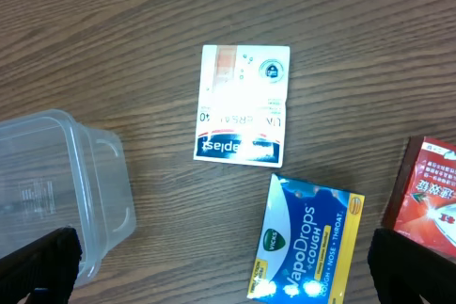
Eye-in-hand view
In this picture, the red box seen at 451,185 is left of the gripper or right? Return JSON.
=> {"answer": "right"}
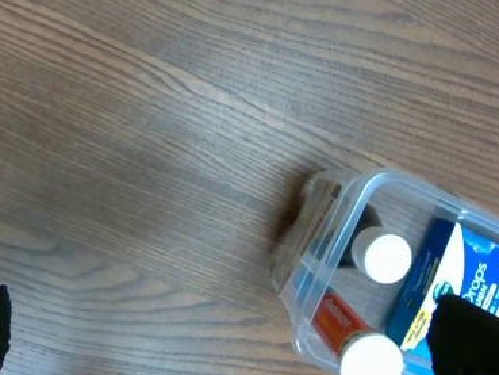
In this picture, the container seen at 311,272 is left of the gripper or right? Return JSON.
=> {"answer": "right"}
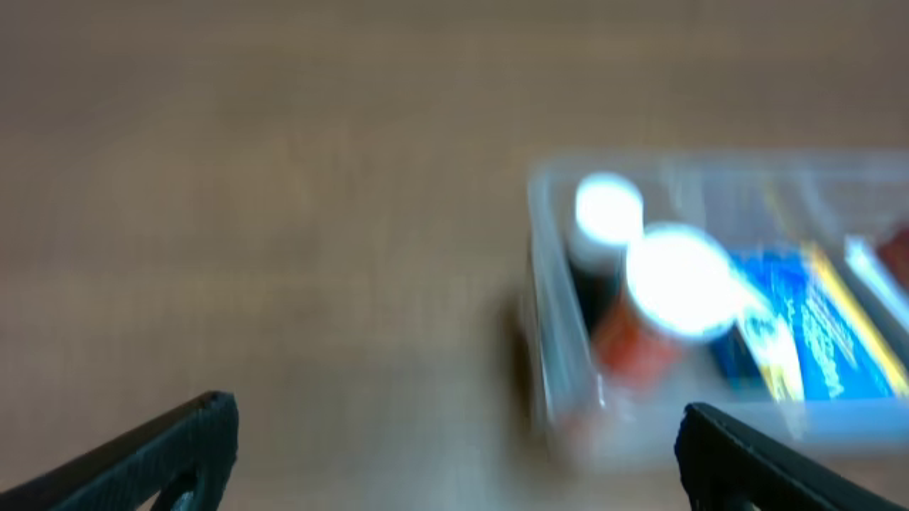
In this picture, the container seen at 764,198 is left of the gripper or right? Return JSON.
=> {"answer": "right"}
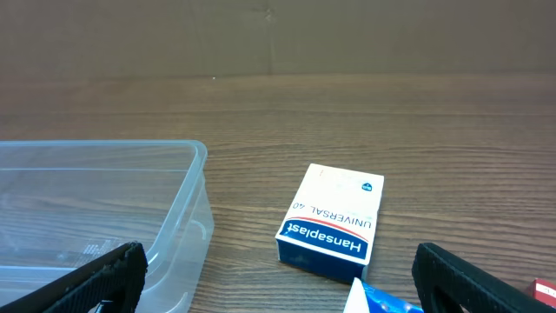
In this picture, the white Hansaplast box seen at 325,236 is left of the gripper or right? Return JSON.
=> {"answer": "right"}
